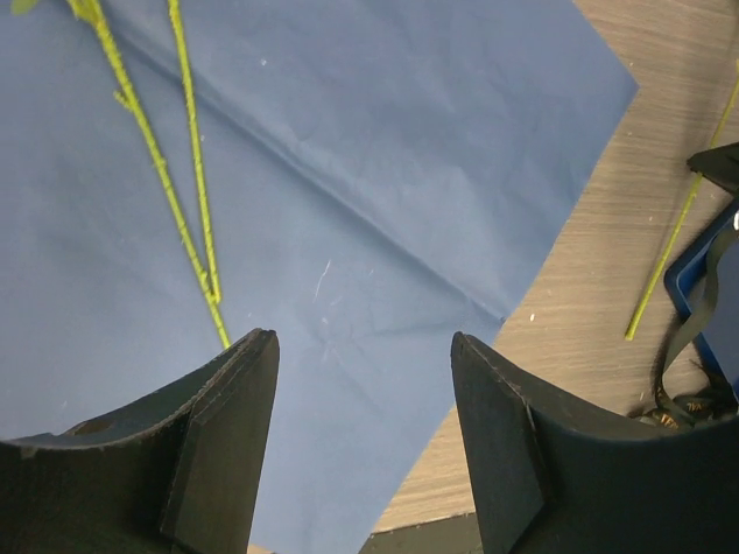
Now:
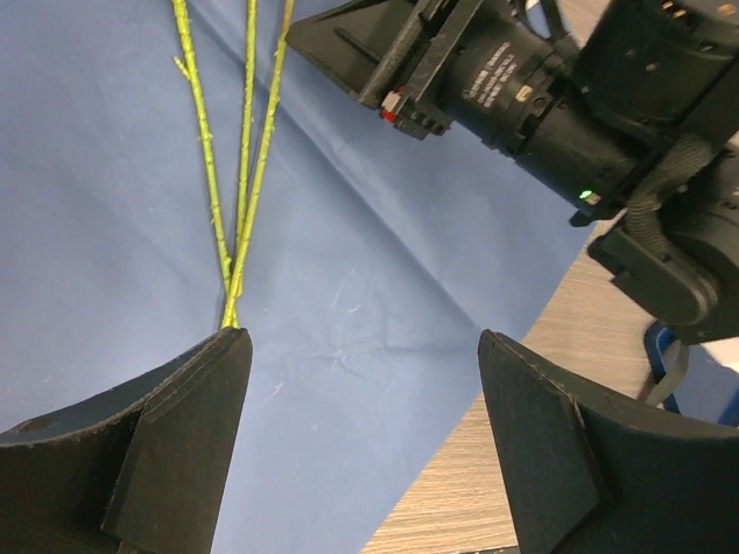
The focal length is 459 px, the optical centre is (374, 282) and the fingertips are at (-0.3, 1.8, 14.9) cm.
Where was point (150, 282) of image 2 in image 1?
[137, 306]
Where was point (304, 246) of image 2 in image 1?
[275, 248]
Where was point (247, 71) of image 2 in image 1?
[186, 89]
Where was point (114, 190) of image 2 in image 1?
[86, 230]
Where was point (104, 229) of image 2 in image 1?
[84, 266]
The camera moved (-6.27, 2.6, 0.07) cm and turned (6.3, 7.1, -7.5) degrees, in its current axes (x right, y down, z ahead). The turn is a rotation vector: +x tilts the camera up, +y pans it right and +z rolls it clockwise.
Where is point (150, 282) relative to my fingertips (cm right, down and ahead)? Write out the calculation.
Match in image 1: (137, 306)
Lens distortion: small
Without the rotation = (137, 306) rotated by (-6.3, -7.1, 7.5) degrees = (53, 323)
Shift in x = 53 - 150 = -97 px
Pixels from centre = 53 - 374 = -321 px
Depth = (focal length · move right - pixels from centre · move ahead) / shift = (459 · (-6.27) - (-321) · 0.07) / (-97) = (-2877.93 - (-22.47)) / (-97) = -2855.46 / (-97) = 29.4 cm
Right of the camera = (x - centre x) · depth / focal length = (150 - 374) · 29.4 / 459 = -14.3 cm
Down from the camera = (y - centre y) · depth / focal length = (282 - 282) · 29.4 / 459 = 0.0 cm
Offset = (right, down, depth) - fingertips = (-14.3, 0.0, 29.4) - (-0.3, 1.8, 14.9) = (-14.0, -1.8, 14.5) cm
Between the fingers? no
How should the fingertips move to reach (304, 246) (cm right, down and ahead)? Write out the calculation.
Match in image 1: (275, 248)
Lens distortion: small
Without the rotation = (275, 248) rotated by (-6.3, -7.1, 7.5) degrees = (216, 281)
Shift in x = 216 - 304 = -88 px
Pixels from centre = 216 - 374 = -158 px
Depth = (focal length · move right - pixels from centre · move ahead) / shift = (459 · (-6.27) - (-158) · 0.07) / (-88) = (-2877.93 - (-11.06)) / (-88) = -2866.87 / (-88) = 32.6 cm
Right of the camera = (x - centre x) · depth / focal length = (304 - 374) · 32.6 / 459 = -5.0 cm
Down from the camera = (y - centre y) · depth / focal length = (246 - 282) · 32.6 / 459 = -2.6 cm
Offset = (right, down, depth) - fingertips = (-5.0, -2.6, 32.6) - (-0.3, 1.8, 14.9) = (-4.7, -4.4, 17.7) cm
Between the fingers? no
